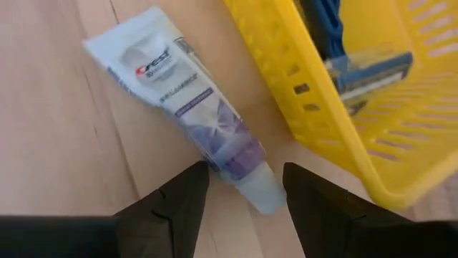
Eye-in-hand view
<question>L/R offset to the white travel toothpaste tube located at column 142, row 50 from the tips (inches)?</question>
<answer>1.7 in to the left.</answer>
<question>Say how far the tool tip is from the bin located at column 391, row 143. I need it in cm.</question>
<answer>5.8 cm.</answer>
